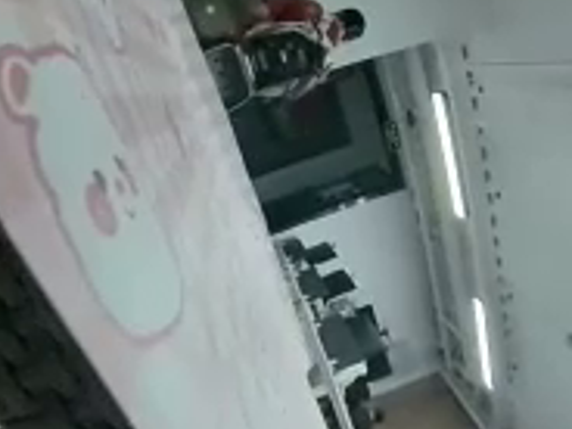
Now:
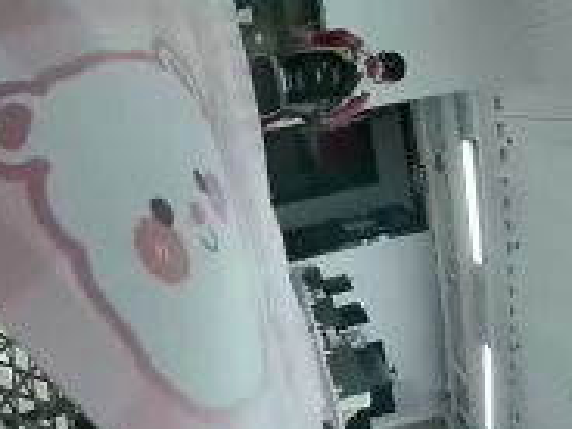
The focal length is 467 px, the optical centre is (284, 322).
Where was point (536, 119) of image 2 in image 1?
[507, 64]
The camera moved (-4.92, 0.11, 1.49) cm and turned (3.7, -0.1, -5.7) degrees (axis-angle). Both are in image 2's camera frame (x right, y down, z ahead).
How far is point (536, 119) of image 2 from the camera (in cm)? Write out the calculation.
Match in image 1: (507, 64)
Lens distortion: too large to triangulate
Estimated depth: about 283.4 cm
